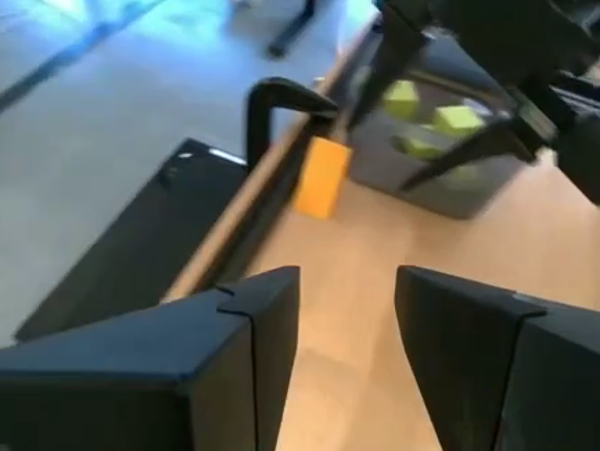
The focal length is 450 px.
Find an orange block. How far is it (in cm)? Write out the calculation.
Location: (324, 169)
Edge pixels: (311, 214), (332, 142)
Apparent span = sqrt((332 - 311)^2 + (214 - 142)^2) = 75 px
Actual span ≈ 5.9 cm
Distance from the camera = focal length * actual span / apparent span = 450 * 5.9 / 75 = 35.4 cm
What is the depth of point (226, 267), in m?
0.30
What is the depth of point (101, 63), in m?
1.76
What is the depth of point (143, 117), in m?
1.60
